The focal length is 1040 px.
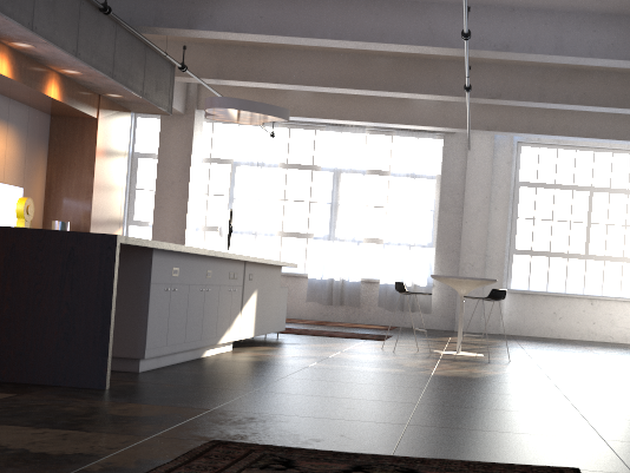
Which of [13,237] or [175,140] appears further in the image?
[175,140]

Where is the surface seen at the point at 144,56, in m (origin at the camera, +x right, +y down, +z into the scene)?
(-1.92, -2.05, 12.45)

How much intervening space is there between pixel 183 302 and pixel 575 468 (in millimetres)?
4736

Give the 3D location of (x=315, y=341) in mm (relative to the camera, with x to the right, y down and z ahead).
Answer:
(11, 1328, 13270)

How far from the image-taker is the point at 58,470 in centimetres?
397

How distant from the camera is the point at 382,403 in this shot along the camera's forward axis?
6747 millimetres

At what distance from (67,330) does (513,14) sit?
6.88 metres

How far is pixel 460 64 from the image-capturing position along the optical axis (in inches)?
573

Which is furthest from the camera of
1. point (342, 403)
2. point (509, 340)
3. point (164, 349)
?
point (509, 340)

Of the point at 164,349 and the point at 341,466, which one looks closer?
the point at 341,466

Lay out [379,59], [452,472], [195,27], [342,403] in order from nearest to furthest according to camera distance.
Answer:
[452,472] → [342,403] → [195,27] → [379,59]

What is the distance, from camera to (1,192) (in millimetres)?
12039

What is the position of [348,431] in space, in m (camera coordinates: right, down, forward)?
(0.17, 1.01, 5.41)

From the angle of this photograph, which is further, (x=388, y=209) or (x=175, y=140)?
(x=388, y=209)

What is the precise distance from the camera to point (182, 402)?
620cm

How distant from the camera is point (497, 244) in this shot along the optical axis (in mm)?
19867

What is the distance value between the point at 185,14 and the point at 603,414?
23.8ft

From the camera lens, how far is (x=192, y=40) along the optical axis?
15050mm

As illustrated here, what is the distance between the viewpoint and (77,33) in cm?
1048

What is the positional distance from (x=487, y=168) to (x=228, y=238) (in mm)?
5214

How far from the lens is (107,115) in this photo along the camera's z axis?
12809 mm

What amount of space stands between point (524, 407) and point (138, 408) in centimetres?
269

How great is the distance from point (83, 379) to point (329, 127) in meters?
14.2
